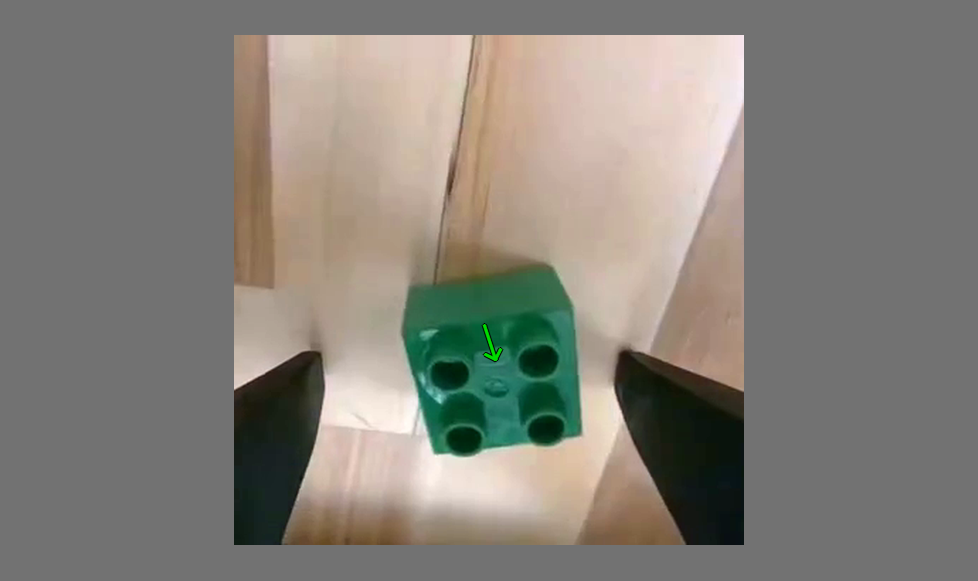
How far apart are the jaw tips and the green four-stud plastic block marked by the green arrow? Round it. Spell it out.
one inch
